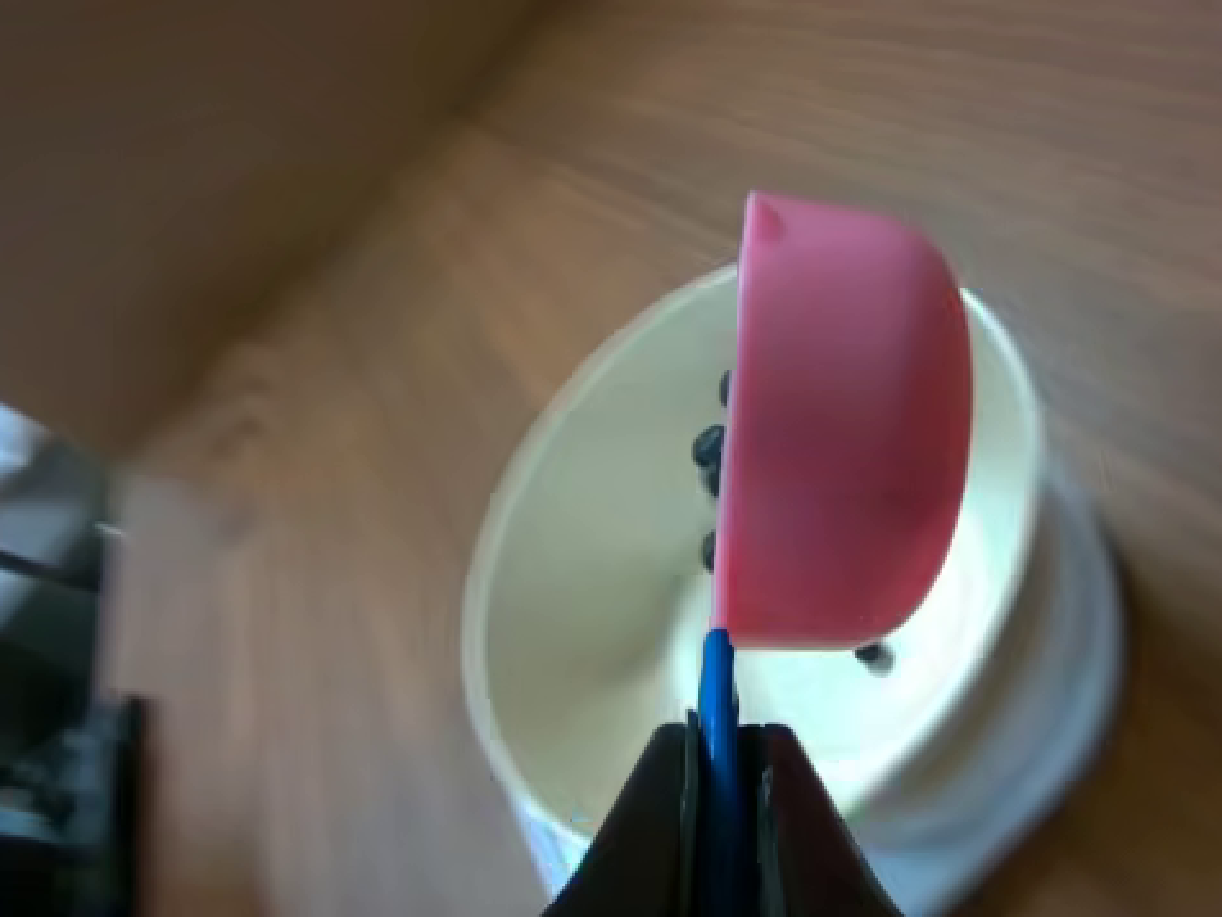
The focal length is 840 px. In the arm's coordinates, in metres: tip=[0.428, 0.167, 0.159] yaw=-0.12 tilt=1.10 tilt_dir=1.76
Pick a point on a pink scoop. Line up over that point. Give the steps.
Pink scoop: at (848, 427)
Where the gripper would land: (1065, 907)
Error right in the picture ≈ 0.018 m, after correcting for the viewing angle (in raw pixels, the point is left of the landing spot)
Error up in the picture ≈ 0.041 m
Picture right, in the arm's axes = (cos(yaw), sin(yaw)) = (cos(-0.12), sin(-0.12)) = (0.993, -0.120)
Picture up, in the arm's axes = (-sin(yaw), cos(yaw)) = (0.120, 0.993)
Move = error right * picture right + error up * picture up = 0.018 * (0.993, -0.120) + 0.041 * (0.120, 0.993) = (0.023, 0.039) m
Target = tip + move = (0.428, 0.167) + (0.023, 0.039) = (0.451, 0.206) m
Length of the move = sqrt(0.023^2 + 0.039^2) = 0.045 m
Lined up before the move (within 0.02 m)? 0.045 >= 0.02, so no
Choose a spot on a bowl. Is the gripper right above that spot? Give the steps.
Bowl: at (586, 594)
Where the gripper would land: (1065, 907)
Error right in the picture ≈ -0.120 m
Error up in the picture ≈ 0.091 m
Picture right, in the arm's axes = (cos(yaw), sin(yaw)) = (cos(-0.12), sin(-0.12)) = (0.993, -0.120)
Picture up, in the arm's axes = (-sin(yaw), cos(yaw)) = (0.120, 0.993)
Move = error right * picture right + error up * picture up = -0.120 * (0.993, -0.120) + 0.091 * (0.120, 0.993) = (-0.108, 0.105) m
Target = tip + move = (0.428, 0.167) + (-0.108, 0.105) = (0.320, 0.272) m
Length of the move = sqrt((-0.108)^2 + 0.105^2) = 0.151 m
Lined up (within 0.02 m)? 0.151 >= 0.02, so no
